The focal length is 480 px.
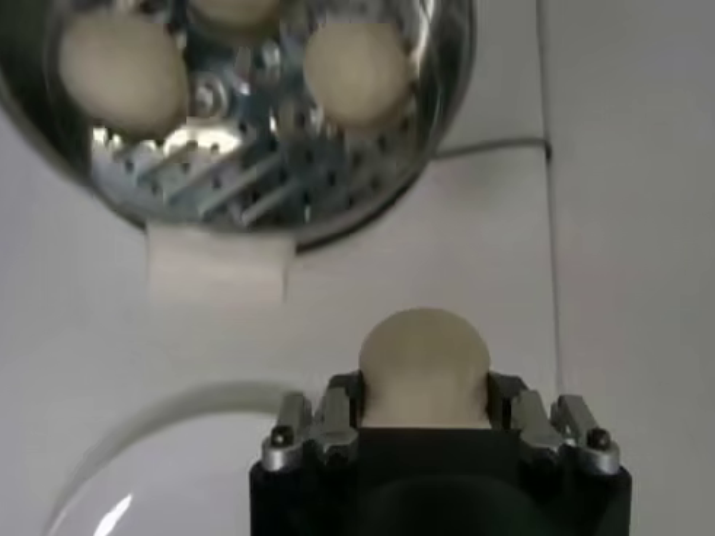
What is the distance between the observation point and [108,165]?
349mm

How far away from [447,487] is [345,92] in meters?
0.290

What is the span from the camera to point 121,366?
45.7 cm

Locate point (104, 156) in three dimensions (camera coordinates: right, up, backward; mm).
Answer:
(-174, 77, -350)

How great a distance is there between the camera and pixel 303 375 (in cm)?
47.3

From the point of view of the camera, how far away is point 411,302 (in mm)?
496

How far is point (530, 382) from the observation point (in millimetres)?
498

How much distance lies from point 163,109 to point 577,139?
43.8 centimetres

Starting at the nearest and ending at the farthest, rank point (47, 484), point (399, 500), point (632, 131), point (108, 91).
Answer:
point (399, 500) → point (108, 91) → point (47, 484) → point (632, 131)

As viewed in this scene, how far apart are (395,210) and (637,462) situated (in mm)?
375

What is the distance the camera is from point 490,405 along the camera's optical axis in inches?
8.31

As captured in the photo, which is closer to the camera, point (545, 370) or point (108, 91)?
point (108, 91)

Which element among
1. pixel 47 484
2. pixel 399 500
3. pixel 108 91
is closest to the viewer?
pixel 399 500

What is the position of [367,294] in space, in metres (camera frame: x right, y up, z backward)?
(0.011, -0.027, -0.492)

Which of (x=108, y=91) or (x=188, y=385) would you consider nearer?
(x=108, y=91)

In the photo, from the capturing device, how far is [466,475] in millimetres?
138

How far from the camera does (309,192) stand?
1.201 ft

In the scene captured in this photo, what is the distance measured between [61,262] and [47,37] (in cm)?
20.0

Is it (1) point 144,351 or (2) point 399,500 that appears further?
(1) point 144,351

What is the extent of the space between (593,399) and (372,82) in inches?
15.57

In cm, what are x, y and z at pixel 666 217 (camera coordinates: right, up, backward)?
(36.7, 6.0, -54.1)

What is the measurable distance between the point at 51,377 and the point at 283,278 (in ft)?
0.923

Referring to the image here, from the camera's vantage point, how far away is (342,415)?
170 mm
